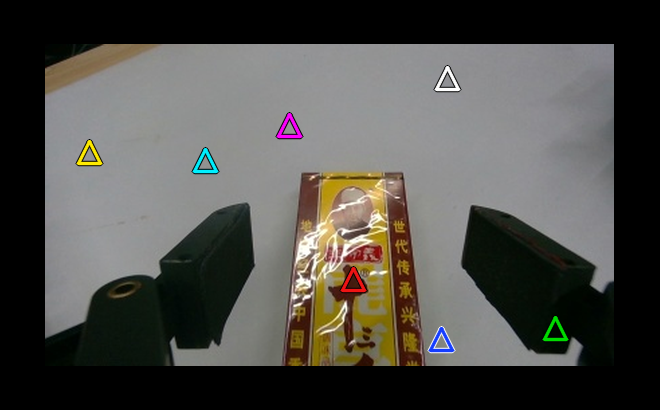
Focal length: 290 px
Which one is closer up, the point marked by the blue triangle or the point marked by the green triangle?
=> point marked by the green triangle
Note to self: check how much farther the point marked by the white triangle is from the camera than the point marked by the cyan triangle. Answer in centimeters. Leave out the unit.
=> 3.5
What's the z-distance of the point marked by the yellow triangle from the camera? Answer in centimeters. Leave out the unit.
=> 21.7
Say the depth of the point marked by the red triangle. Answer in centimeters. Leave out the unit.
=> 13.5
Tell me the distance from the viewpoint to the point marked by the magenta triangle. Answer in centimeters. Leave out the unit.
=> 22.3
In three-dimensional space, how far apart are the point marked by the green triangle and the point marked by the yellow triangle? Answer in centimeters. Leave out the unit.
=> 28.5
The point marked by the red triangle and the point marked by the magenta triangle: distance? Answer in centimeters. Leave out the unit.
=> 13.6
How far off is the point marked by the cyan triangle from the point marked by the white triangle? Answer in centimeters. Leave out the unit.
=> 20.5
